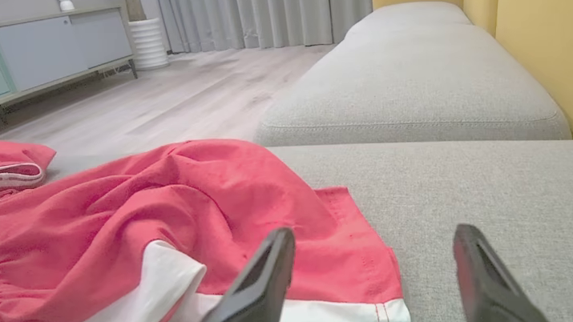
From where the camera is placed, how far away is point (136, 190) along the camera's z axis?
30.0 cm

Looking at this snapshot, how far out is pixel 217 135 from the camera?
5.964 feet

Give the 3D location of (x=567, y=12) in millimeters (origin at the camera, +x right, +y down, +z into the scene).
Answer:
(525, -287, 685)

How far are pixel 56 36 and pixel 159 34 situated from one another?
1.048m

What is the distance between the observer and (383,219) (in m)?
0.292

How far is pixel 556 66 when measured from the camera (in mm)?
721

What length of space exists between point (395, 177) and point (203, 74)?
2992 millimetres

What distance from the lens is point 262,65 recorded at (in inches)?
128.20

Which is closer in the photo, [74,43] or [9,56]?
[9,56]

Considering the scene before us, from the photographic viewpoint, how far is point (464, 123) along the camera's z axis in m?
0.613

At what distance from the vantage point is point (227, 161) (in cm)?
30.8

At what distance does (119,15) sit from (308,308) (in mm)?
3395

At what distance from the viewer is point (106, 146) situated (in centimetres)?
190.5

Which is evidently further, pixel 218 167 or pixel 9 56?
pixel 9 56

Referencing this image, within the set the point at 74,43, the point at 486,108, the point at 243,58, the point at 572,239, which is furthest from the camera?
the point at 243,58

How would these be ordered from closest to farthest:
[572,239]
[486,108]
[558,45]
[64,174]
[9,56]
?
[572,239] < [64,174] < [486,108] < [558,45] < [9,56]

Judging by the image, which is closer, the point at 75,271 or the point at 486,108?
the point at 75,271

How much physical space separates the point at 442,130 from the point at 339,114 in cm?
18.0

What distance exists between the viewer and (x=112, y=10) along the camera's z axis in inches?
123.81

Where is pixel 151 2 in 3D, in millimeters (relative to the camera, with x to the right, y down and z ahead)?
(-1193, -1419, 4056)

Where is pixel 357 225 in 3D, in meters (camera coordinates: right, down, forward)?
(0.050, 0.046, 0.275)

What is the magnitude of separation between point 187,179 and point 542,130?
56.1 cm

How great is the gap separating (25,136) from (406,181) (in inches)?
92.49
